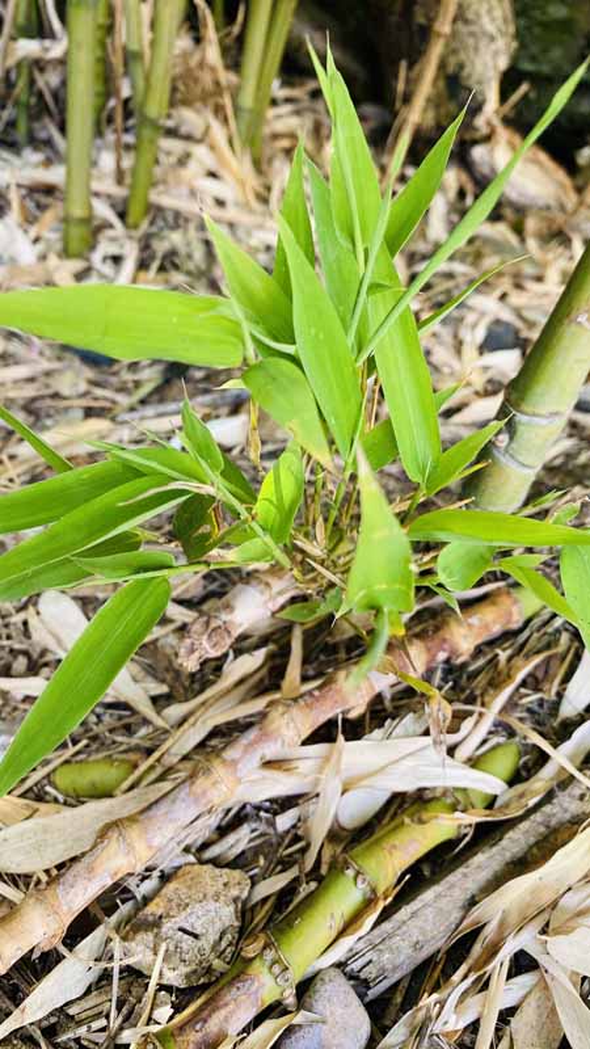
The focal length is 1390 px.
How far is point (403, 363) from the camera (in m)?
0.73
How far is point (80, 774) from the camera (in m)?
0.82
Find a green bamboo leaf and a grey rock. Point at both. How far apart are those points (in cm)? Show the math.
Green bamboo leaf: at (324, 346), depth ≈ 68.0 cm
Grey rock: at (189, 925), depth ≈ 75.1 cm
Offset across the image ≈ 31.2 cm
Depth offset = 75.1 − 68.0 = 7.1 cm
Distance = √(offset across the image² + depth offset²) = √(31.2² + 7.1²) = 32.0 cm
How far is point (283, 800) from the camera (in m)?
0.82
